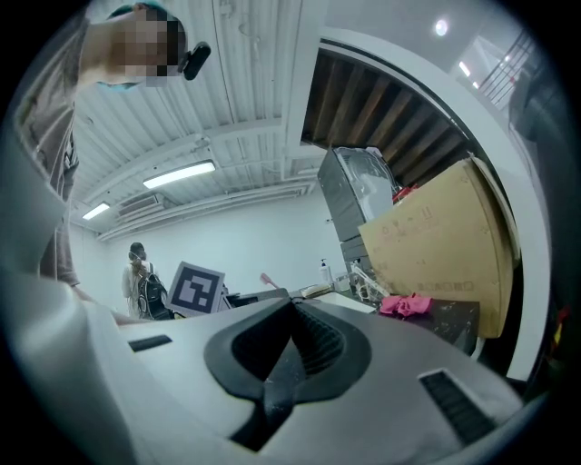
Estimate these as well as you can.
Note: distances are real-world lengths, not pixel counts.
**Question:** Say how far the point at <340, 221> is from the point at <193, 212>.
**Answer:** 2.98 m

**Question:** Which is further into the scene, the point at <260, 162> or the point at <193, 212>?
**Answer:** The point at <193, 212>

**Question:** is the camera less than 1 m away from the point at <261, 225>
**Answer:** Nope

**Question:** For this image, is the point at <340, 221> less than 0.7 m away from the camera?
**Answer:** Nope

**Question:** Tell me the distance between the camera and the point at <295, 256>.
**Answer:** 2.72 m

